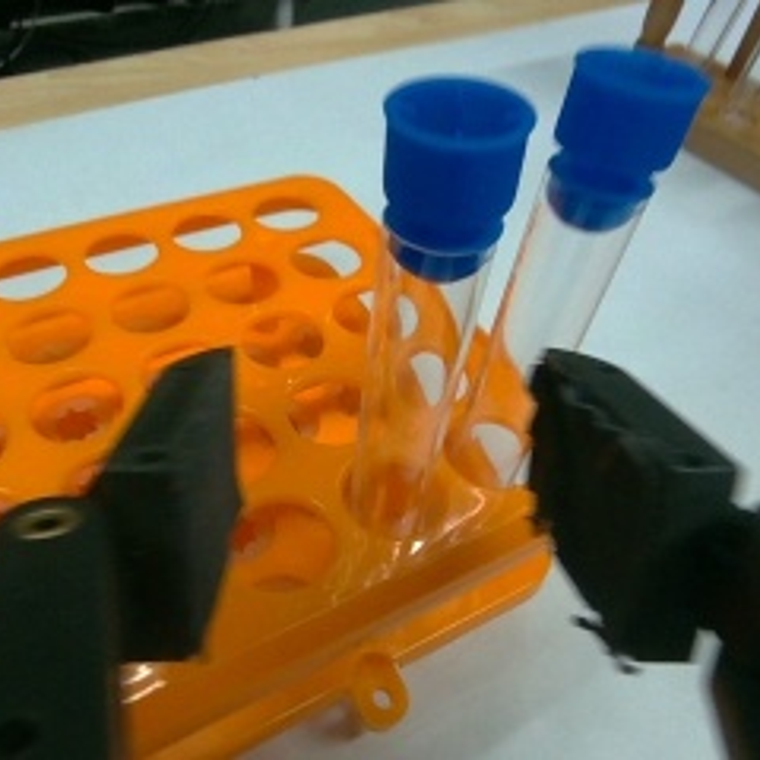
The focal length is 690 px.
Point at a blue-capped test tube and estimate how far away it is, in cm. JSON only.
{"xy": [638, 90], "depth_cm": 7.9}
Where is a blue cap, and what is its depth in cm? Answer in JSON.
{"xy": [460, 118], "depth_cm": 7.6}
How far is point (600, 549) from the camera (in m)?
0.080
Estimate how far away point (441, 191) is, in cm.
7.5
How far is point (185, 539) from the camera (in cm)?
7.4
